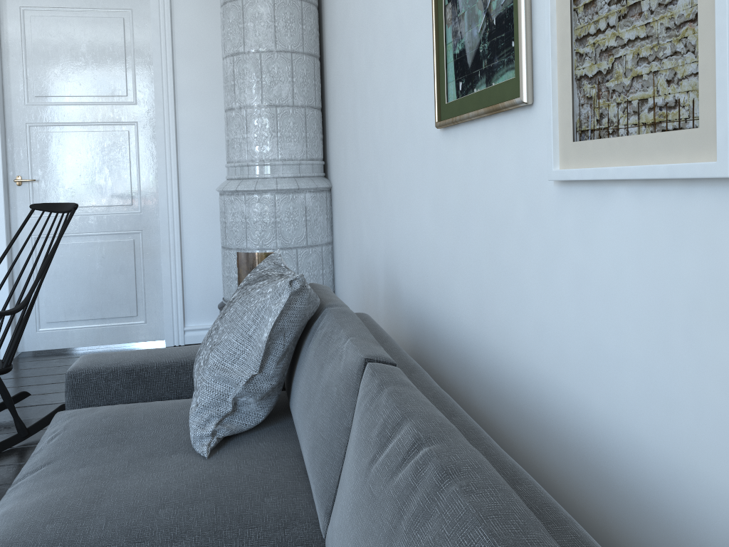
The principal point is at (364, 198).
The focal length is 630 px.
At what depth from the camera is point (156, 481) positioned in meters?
1.47

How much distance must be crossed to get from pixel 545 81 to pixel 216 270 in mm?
3383

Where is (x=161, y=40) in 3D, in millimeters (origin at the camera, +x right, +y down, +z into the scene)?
(-1319, -1032, 4084)

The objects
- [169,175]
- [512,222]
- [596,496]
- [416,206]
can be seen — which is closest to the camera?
[596,496]

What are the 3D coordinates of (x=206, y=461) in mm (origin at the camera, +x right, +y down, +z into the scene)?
(-395, 655, 1562)

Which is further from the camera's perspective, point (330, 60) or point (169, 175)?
point (169, 175)

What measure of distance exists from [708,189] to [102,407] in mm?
1853

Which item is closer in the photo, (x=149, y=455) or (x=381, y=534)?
(x=381, y=534)

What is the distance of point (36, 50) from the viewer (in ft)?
13.1

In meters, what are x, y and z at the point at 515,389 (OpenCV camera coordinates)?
(0.33, 0.42, 1.38)

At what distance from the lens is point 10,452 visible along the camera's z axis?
8.42ft

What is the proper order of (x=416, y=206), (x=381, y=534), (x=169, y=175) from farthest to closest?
(x=169, y=175), (x=416, y=206), (x=381, y=534)

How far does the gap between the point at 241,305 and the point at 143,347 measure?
270 cm

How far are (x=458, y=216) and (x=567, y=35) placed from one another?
69 cm

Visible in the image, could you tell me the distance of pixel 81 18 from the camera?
4.05 meters

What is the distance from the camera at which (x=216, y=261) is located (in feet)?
13.8

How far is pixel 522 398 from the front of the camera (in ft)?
4.42

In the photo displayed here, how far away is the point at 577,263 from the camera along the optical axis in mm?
1110

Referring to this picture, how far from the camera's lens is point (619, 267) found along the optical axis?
990 millimetres

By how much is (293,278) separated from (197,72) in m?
2.86

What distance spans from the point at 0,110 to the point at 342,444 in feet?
11.9

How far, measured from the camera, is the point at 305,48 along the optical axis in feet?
12.2

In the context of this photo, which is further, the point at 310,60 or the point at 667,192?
the point at 310,60
